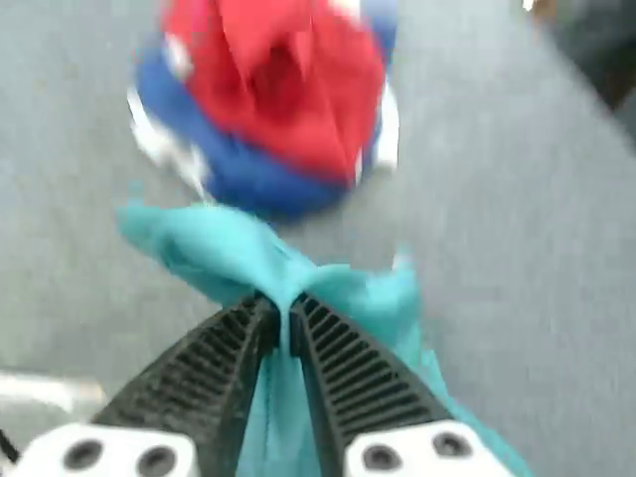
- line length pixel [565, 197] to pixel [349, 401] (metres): 0.390
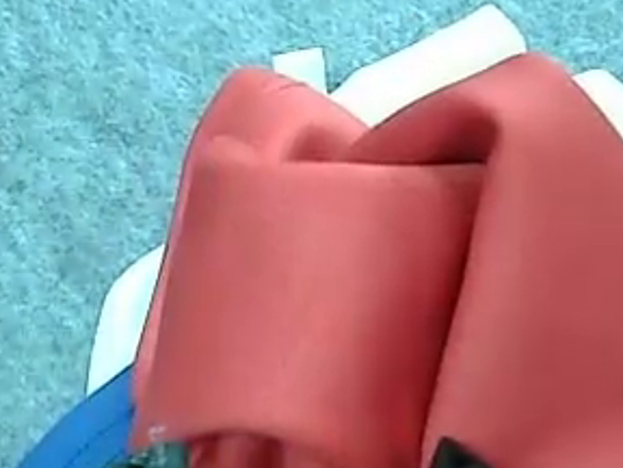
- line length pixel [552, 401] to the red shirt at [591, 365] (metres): 0.007
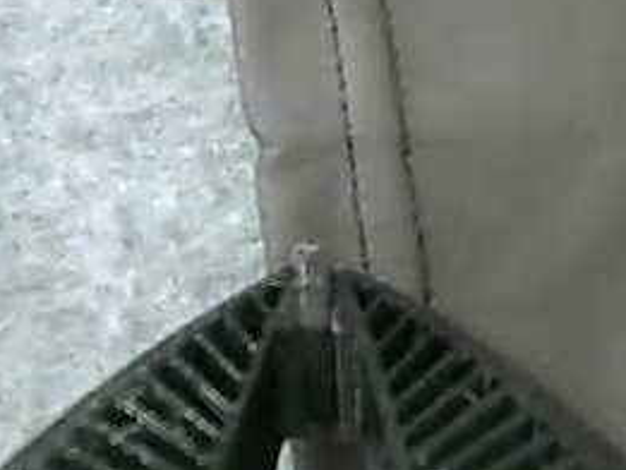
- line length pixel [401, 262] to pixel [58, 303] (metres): 0.043
